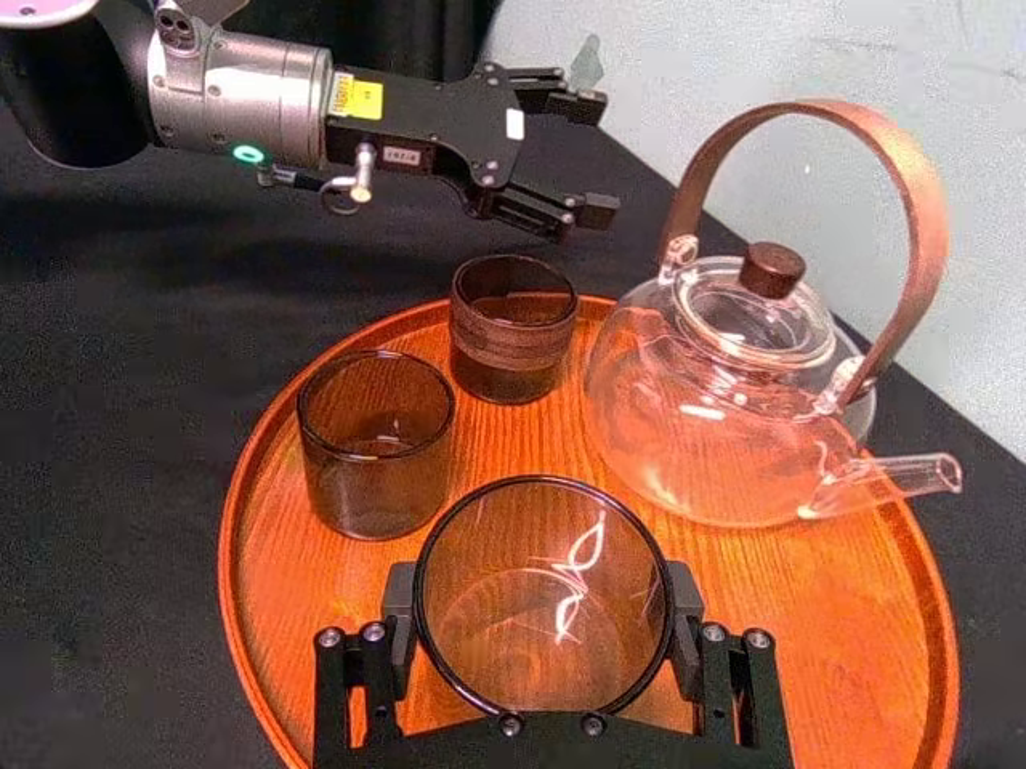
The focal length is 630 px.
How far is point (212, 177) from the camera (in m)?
0.525
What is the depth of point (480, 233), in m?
0.513
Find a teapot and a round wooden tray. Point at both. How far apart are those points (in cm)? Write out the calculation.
Teapot: at (731, 396), depth ≈ 27.8 cm
Round wooden tray: at (850, 596), depth ≈ 29.4 cm
Gap across the image ≈ 11.3 cm
Depth gap = 29.4 - 27.8 = 1.6 cm
Distance = √(gap across the image² + depth gap²) = √(11.3² + 1.6²) = 11.4 cm
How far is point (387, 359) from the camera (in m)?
0.291
